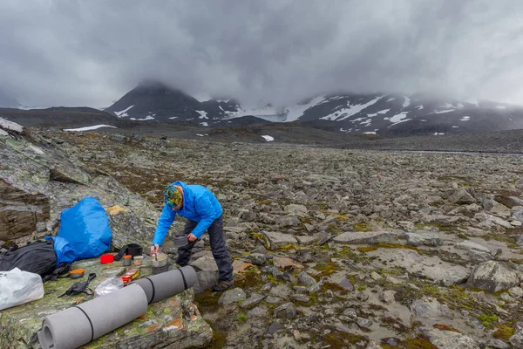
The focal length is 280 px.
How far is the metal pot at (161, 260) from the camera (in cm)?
491.4
